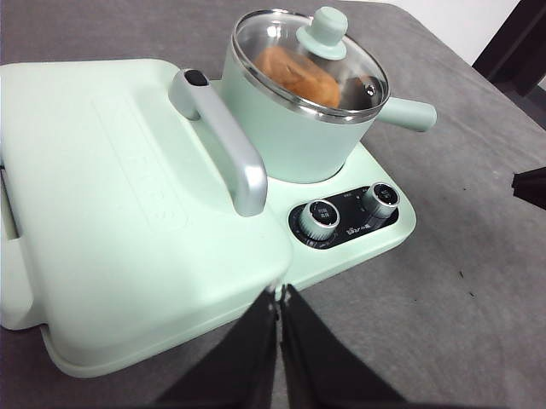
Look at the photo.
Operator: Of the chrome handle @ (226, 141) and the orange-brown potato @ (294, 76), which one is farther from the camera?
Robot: The orange-brown potato
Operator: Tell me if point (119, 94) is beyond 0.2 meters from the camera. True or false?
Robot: True
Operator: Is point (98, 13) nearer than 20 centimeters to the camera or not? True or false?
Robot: False
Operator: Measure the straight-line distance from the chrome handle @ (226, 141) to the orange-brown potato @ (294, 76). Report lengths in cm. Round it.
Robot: About 12 centimeters
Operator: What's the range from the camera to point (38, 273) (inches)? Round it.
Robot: About 9 inches
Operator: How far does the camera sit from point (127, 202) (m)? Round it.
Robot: About 0.27 meters
